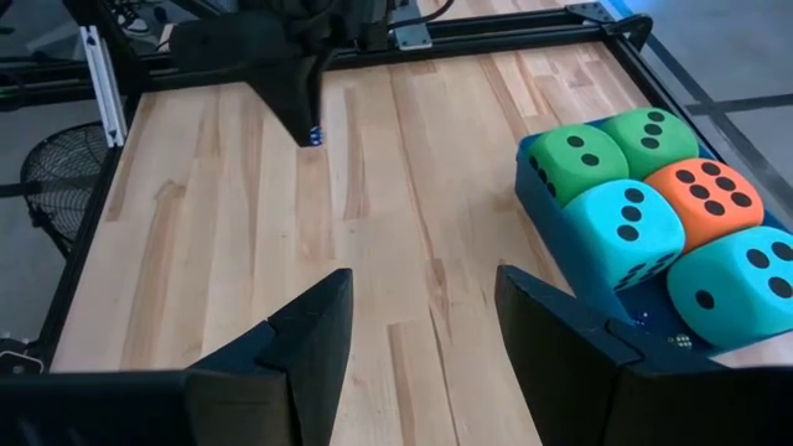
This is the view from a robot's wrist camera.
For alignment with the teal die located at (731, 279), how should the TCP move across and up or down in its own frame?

right: 25.9 cm, down: 10.1 cm

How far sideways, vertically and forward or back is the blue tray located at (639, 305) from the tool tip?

right: 22.3 cm, down: 15.5 cm, forward: 23.4 cm

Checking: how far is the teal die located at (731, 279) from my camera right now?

32.0 cm

